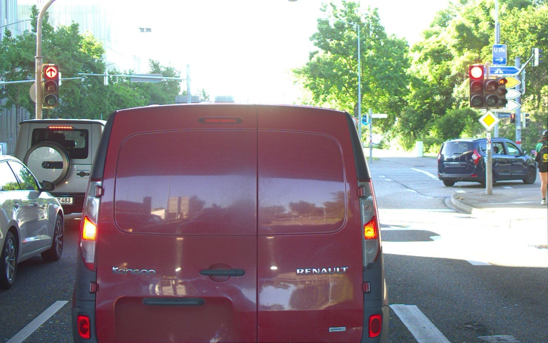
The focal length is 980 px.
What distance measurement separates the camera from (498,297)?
10117 mm

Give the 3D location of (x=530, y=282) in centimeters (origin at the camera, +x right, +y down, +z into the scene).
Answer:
(294, 129, 1114)

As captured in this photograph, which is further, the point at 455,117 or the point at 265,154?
the point at 455,117

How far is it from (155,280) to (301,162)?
978 mm

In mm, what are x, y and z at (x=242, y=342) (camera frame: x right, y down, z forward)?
(-155, 899, 5069)

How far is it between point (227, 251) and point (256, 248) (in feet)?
0.49

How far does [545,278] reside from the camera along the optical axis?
38.0ft

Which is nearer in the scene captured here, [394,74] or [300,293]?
[300,293]

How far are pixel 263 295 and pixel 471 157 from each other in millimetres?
27638

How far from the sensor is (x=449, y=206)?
23.9 m

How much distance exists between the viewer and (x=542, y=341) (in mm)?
7909

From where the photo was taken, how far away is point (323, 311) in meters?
5.11

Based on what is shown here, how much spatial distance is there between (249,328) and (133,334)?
61cm

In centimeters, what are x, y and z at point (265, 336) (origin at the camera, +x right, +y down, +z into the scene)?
(-3, 87, 507)

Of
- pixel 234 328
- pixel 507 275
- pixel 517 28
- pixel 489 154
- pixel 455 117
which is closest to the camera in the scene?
pixel 234 328

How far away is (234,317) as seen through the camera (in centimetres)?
511

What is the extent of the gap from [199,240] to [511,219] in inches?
577

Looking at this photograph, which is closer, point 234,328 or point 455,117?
point 234,328

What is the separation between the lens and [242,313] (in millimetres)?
5061

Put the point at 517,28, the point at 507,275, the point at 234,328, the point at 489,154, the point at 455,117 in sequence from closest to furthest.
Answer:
the point at 234,328
the point at 507,275
the point at 489,154
the point at 517,28
the point at 455,117

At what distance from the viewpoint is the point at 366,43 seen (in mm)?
70784

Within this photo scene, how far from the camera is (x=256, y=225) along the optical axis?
16.7 ft

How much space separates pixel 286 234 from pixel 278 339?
21.4 inches
